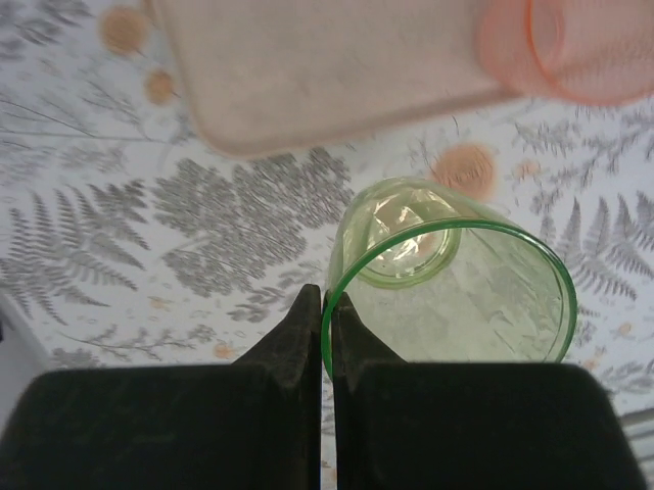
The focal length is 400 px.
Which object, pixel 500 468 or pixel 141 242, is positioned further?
pixel 141 242

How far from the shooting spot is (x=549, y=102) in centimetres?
26.1

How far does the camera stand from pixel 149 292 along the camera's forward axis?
12.44 inches

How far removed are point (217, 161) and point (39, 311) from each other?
0.654ft

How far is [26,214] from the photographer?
295 millimetres

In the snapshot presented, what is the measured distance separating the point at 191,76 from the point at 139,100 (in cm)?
4.1

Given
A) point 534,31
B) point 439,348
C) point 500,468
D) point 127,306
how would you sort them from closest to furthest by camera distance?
point 500,468, point 439,348, point 534,31, point 127,306

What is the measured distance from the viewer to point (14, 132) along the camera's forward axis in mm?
275

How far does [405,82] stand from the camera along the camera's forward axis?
25.7 cm

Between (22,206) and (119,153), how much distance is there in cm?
8.8

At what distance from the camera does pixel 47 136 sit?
0.904ft

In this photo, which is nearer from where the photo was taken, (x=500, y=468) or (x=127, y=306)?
(x=500, y=468)

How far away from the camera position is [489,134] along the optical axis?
0.27 metres

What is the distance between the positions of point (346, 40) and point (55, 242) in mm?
258

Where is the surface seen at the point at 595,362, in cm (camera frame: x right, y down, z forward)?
(22.7, 9.8, 33.1)

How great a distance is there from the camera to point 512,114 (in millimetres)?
265

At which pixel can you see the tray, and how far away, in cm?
(337, 71), 25.5 cm

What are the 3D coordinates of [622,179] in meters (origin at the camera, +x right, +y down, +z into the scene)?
(0.210, -0.047, 0.278)
